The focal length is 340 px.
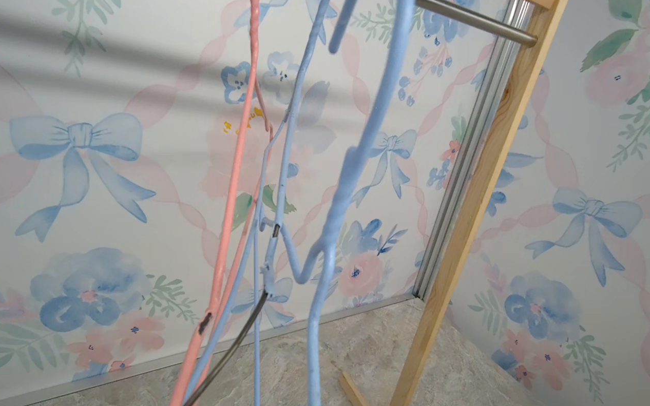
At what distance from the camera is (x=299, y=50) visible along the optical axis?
1.892ft

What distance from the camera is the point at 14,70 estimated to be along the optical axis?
0.39 metres

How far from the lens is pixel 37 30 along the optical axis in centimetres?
39.2

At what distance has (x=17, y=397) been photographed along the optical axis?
48.6 centimetres

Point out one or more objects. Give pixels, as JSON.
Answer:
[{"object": "bare blue hanger", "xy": [354, 165]}]

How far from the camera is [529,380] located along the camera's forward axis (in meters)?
0.79

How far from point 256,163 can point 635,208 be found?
2.232 ft

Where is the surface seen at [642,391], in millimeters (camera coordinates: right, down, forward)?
(581, 326, 629)

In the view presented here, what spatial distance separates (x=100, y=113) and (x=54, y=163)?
0.09 meters

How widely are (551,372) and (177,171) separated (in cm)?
85.6

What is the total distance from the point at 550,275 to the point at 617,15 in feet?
1.55

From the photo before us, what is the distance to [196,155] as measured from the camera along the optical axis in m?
0.54

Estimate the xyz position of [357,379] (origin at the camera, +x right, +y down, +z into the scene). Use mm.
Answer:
(63, 326, 658)

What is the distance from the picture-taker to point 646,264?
62.5 centimetres

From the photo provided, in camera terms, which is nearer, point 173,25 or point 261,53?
point 173,25

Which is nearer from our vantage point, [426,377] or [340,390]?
[340,390]

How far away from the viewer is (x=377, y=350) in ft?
2.44

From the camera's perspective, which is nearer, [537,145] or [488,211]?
[537,145]
